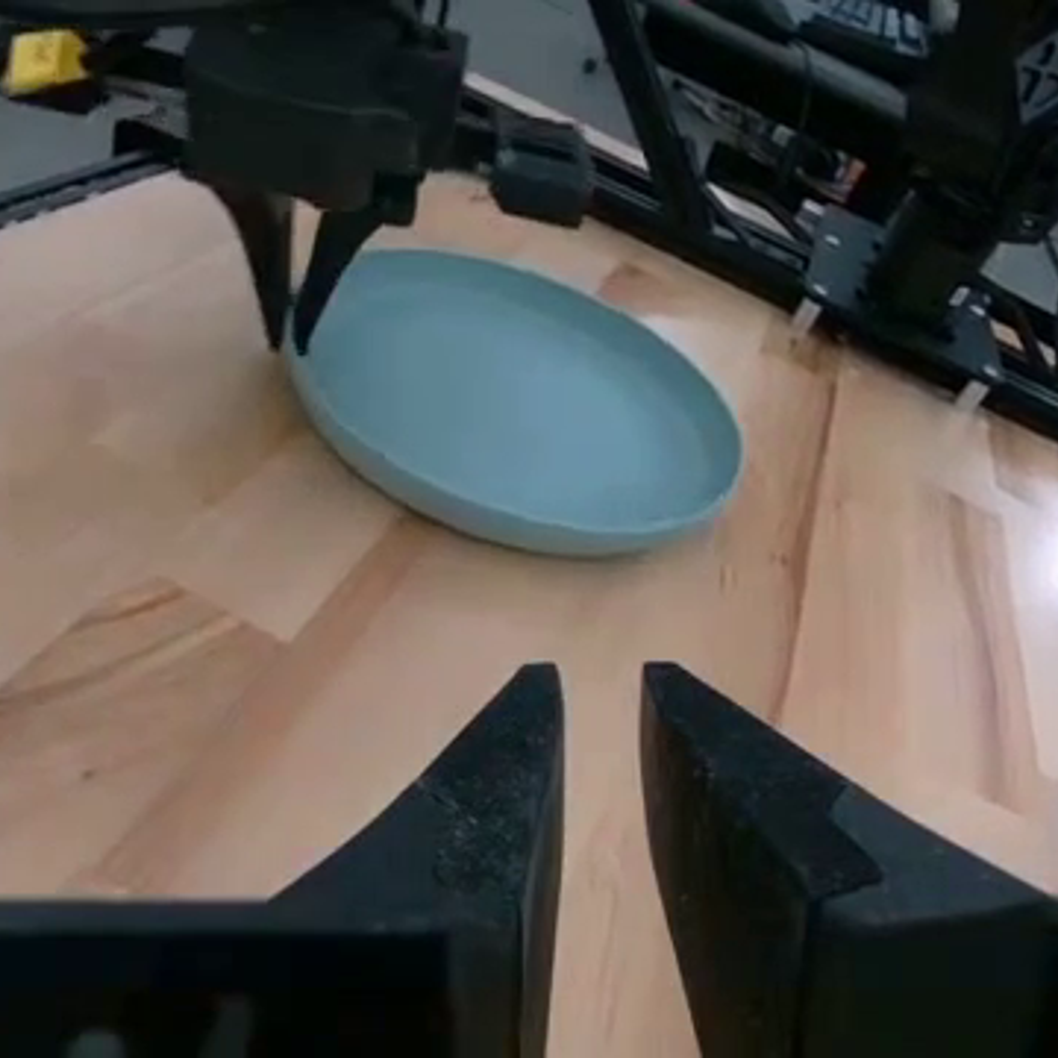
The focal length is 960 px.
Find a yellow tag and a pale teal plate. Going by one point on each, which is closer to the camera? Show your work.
Yellow tag: pixel (45, 54), depth ≈ 26.9 cm
Pale teal plate: pixel (509, 407), depth ≈ 38.2 cm
Compare the depths: 26.9 < 38.2
Answer: yellow tag
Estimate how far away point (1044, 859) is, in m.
0.291
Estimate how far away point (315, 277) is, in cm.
32.6
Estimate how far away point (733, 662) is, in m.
0.312
